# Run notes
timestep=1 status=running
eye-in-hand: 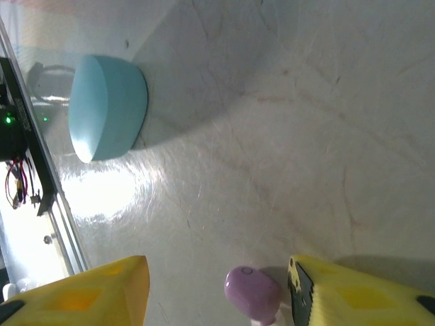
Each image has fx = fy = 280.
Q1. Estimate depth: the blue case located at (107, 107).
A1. ~13 cm.

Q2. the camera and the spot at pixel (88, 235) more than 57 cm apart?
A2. No.

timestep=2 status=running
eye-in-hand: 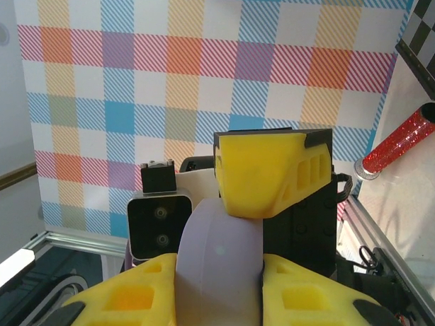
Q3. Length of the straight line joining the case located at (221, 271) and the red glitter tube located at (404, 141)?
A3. ~49 cm.

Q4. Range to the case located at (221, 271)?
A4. ~8 cm.

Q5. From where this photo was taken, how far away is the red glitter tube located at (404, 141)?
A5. ~45 cm.

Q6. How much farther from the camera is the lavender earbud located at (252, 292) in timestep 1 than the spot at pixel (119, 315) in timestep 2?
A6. 4 cm.

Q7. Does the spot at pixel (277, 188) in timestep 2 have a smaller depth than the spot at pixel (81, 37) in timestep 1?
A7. Yes.

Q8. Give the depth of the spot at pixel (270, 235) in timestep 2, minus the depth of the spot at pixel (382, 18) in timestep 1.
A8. 10 cm.

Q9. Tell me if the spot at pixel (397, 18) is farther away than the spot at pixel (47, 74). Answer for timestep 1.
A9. No.

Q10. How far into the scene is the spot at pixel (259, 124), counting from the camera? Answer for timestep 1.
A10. ~10 cm.

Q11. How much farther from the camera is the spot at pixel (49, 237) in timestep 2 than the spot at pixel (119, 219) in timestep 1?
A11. 73 cm.

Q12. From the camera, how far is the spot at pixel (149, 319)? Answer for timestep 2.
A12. ~6 cm.

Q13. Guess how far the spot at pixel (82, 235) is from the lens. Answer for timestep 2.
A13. ~92 cm.

